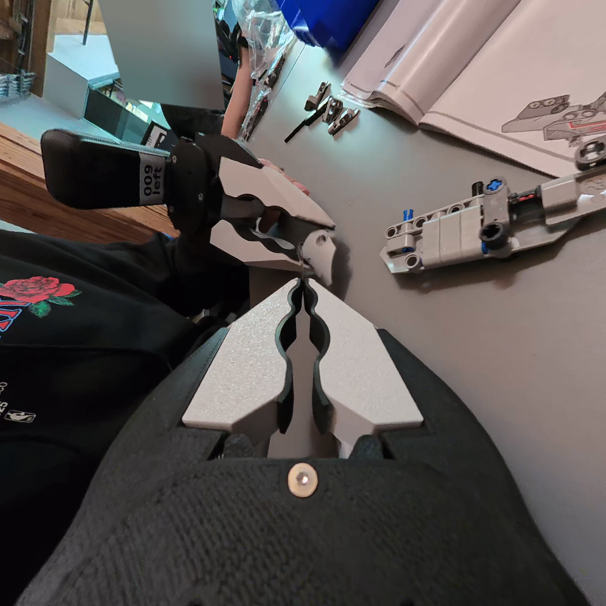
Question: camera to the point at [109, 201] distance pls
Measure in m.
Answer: 0.179

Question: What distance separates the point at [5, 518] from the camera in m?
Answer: 0.176

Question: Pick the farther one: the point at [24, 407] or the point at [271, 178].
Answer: point at [24, 407]

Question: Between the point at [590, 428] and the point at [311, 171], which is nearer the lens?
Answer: point at [590, 428]

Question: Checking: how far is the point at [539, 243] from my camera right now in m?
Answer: 0.088

